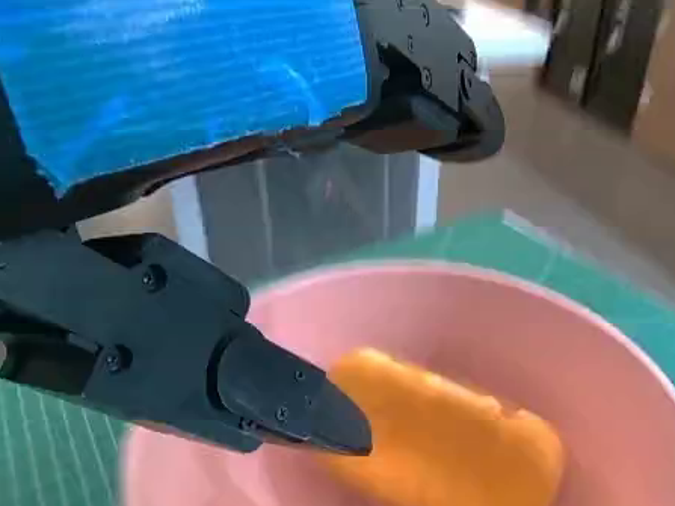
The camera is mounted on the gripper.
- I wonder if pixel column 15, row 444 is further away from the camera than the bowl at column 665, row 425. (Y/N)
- Y.
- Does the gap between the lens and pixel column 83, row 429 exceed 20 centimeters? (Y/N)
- Y.
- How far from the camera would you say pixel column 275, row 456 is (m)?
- 0.241 meters.
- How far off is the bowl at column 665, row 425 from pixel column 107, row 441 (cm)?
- 26.7 centimeters.
